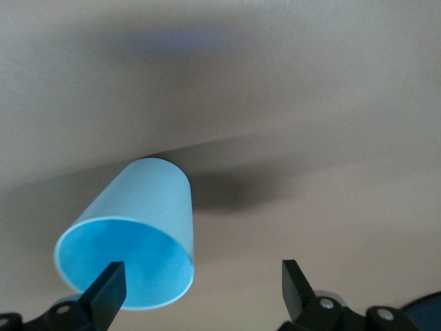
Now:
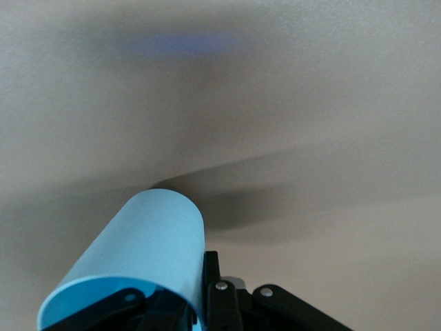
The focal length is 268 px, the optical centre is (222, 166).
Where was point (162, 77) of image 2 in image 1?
[158, 69]
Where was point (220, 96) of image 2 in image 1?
[207, 84]
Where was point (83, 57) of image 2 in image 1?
[91, 52]
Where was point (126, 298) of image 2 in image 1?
on the gripper
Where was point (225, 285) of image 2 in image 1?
on the gripper
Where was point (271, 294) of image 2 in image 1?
on the gripper
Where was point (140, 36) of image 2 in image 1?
[139, 35]
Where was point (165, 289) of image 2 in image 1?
on the gripper
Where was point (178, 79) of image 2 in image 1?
[171, 70]
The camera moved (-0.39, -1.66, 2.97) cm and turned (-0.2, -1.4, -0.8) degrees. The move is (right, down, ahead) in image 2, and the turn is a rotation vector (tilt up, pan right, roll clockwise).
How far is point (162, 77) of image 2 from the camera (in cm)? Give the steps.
Match in image 1: (158, 69)
Lens distortion: small
Corrected for the turn = (158, 69) rotated by (0.2, 1.4, 0.8) degrees = (166, 68)
Shift in y = 68 − 77 = -9 px, too small to triangulate
Depth by eye ≈ 15.0 cm
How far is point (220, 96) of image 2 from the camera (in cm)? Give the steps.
Match in image 1: (207, 84)
Lens distortion: small
Corrected for the turn = (207, 84) rotated by (0.2, 1.4, 0.8) degrees = (215, 83)
Shift in y = 83 − 96 = -13 px
Pixels from centre = 83 − 166 = -83 px
Depth = (focal length × move down − pixels from centre × move ahead) ÷ shift = (268 × (-1.66) − (-83) × 2.97) ÷ (-13) = (-444.88 − (-246.51)) ÷ (-13) = -198.37 ÷ (-13) = 15.3 cm
